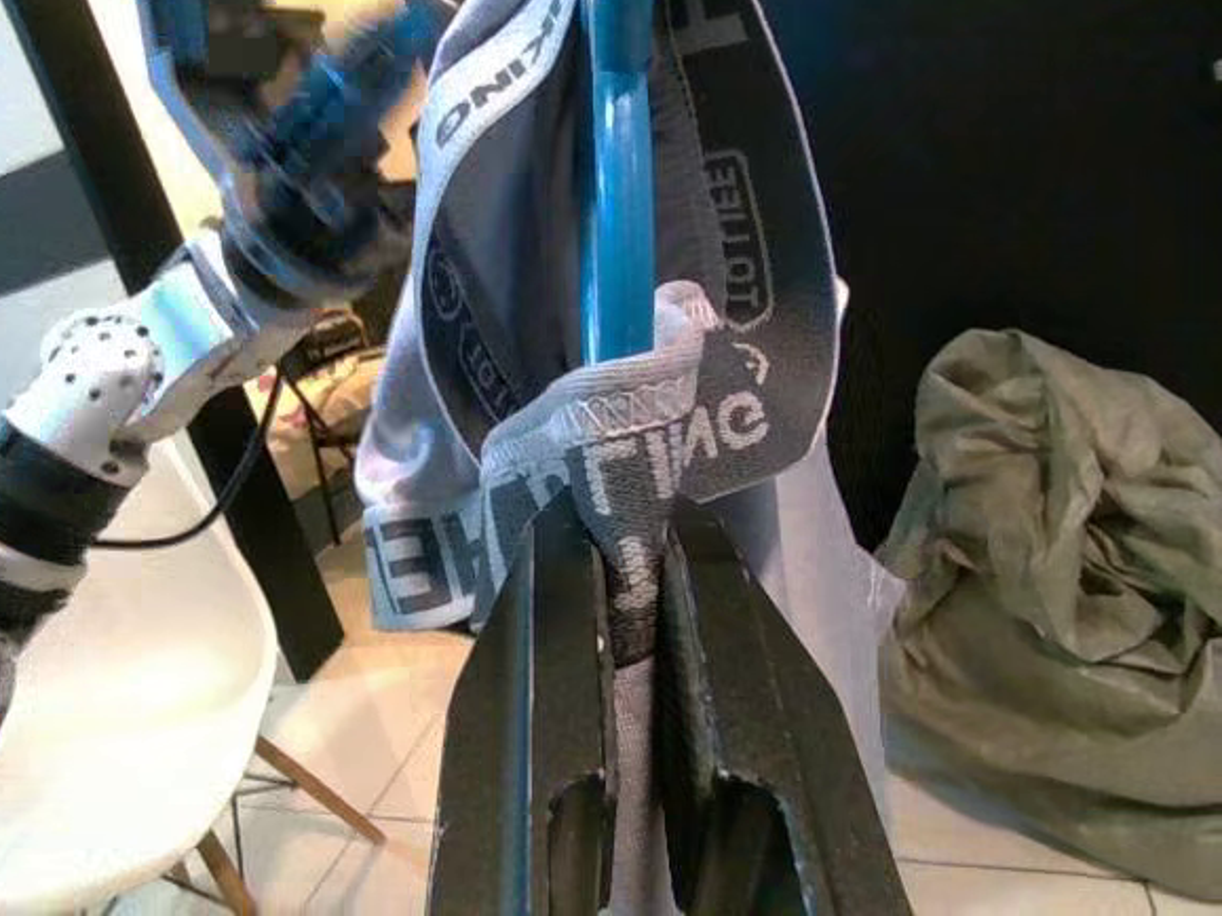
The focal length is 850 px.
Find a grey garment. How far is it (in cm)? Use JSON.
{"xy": [1056, 545], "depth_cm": 93.1}
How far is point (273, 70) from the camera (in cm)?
32.0
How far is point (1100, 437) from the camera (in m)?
0.98
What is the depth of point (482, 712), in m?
0.07
